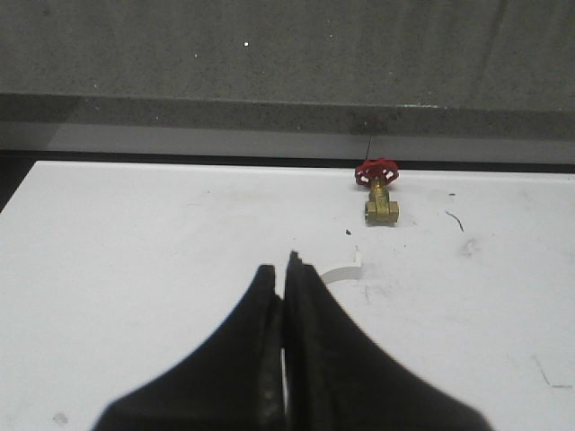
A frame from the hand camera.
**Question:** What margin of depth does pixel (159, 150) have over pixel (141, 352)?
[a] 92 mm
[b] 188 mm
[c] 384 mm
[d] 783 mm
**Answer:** [b] 188 mm

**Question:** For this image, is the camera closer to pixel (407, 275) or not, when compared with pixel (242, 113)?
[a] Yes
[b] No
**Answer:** [a] Yes

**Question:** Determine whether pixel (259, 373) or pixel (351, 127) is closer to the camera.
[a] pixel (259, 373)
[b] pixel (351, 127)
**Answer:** [a] pixel (259, 373)

